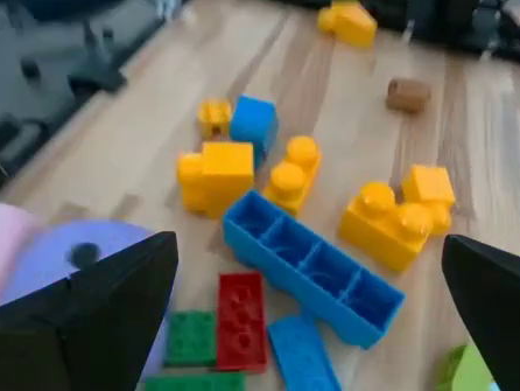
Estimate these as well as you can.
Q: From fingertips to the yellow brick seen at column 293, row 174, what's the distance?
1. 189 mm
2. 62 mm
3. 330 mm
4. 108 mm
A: 1. 189 mm
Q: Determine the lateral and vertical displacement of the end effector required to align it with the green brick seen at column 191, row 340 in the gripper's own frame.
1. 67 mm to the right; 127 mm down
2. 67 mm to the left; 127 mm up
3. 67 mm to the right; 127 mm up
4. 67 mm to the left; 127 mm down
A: 4. 67 mm to the left; 127 mm down
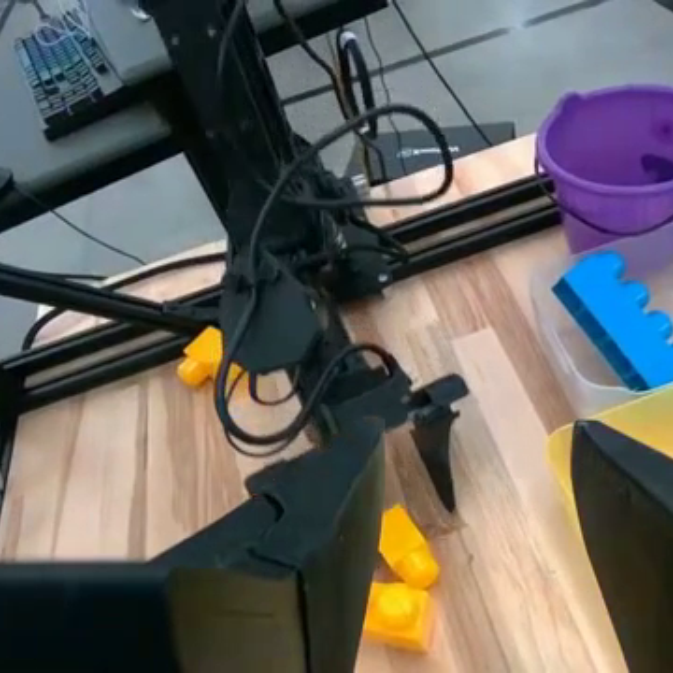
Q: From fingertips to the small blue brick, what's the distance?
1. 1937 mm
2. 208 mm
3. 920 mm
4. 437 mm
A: 4. 437 mm
